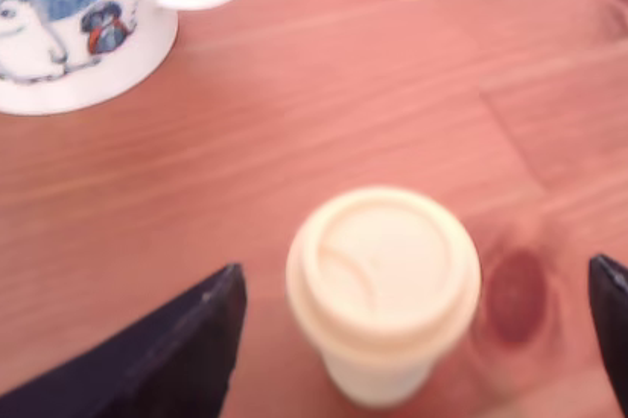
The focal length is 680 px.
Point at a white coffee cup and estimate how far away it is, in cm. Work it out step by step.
Position in the image: (383, 266)
Edge pixels: (334, 199), (434, 362)
Size in the image = √((434 − 334)² + (362 − 199)²) = 191 px
Physical size ≈ 3.6 cm
Depth = focal length × physical size ÷ size in the image = 680 × 3.6 ÷ 191 = 12.8 cm
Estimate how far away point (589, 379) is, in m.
0.158
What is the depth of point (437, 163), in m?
0.197
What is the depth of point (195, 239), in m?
0.178
